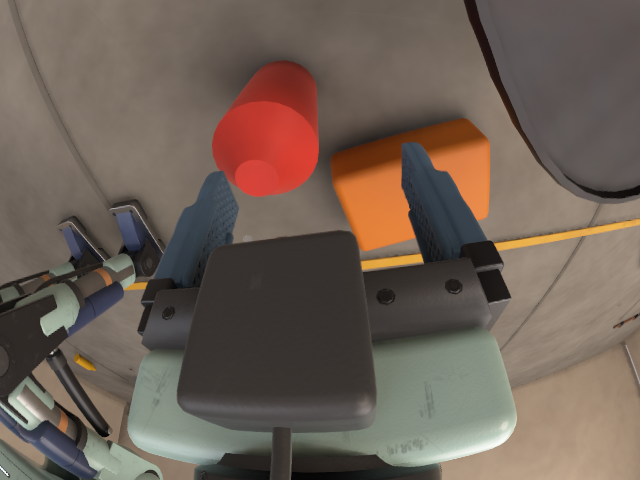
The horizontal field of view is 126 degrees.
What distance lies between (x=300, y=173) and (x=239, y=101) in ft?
0.26

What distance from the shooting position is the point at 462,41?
0.941 ft

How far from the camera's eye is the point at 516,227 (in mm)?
532

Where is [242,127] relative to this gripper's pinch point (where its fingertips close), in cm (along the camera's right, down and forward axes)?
(-5.4, -4.8, 4.3)

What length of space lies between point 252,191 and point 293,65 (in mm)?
197

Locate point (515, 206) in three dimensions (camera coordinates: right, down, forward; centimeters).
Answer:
(39.2, -6.7, 49.0)

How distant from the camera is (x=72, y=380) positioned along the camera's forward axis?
0.880ft

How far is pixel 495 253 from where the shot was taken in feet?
0.27

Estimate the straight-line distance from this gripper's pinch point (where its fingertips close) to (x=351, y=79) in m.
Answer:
0.26

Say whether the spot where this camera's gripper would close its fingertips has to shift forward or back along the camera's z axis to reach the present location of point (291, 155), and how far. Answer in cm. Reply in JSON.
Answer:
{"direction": "forward", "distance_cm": 5.3}

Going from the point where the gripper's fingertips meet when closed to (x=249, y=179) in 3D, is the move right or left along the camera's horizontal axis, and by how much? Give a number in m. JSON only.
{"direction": "left", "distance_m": 0.047}

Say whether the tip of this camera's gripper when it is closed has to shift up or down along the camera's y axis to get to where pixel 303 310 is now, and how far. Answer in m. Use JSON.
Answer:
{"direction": "down", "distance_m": 0.046}

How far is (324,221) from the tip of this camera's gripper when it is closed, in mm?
361

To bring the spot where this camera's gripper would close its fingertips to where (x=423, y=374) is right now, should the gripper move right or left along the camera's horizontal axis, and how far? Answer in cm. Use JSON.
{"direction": "right", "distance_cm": 2.5}

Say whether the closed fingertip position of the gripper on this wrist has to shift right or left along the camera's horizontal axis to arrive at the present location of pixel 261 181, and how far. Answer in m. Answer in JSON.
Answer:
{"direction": "left", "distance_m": 0.039}

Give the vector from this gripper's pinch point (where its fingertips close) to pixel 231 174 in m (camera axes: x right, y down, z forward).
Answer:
(-0.063, -0.014, 0.052)

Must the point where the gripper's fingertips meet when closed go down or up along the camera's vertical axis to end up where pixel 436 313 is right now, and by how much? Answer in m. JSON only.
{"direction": "down", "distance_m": 0.052}

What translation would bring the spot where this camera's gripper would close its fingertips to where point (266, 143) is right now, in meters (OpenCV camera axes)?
(-0.034, -0.033, 0.040)

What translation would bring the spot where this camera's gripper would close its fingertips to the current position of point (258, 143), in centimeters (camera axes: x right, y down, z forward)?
(-4.0, -3.3, 3.9)

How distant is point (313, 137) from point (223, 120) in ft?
0.24
